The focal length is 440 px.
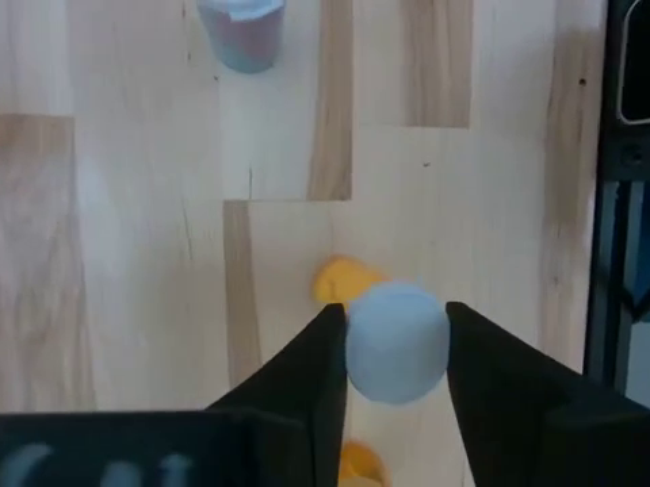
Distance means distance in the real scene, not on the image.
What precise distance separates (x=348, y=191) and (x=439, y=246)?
0.040 m

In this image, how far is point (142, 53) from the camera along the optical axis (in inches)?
5.47

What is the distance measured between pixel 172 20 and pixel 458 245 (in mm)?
121

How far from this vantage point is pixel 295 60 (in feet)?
0.476

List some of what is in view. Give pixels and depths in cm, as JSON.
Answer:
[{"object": "white cap", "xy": [393, 342], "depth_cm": 9.0}]

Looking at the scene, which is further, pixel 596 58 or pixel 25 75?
pixel 596 58

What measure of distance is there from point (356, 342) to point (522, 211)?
10.4 cm

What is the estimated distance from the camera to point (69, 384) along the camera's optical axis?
14.7cm

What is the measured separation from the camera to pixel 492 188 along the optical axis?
0.159 metres

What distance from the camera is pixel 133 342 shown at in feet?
0.487

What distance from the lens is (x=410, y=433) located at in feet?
0.545

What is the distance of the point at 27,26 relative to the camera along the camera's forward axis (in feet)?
0.440

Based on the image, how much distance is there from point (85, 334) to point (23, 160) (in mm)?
57

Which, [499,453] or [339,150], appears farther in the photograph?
[339,150]

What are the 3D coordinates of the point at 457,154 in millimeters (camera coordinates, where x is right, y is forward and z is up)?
(48, 156, 32)

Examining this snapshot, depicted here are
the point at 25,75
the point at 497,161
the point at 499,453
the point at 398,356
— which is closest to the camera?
the point at 499,453

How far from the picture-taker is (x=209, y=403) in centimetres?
15.4

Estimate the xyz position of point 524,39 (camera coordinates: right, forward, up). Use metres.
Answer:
(0.073, 0.154, 0.074)
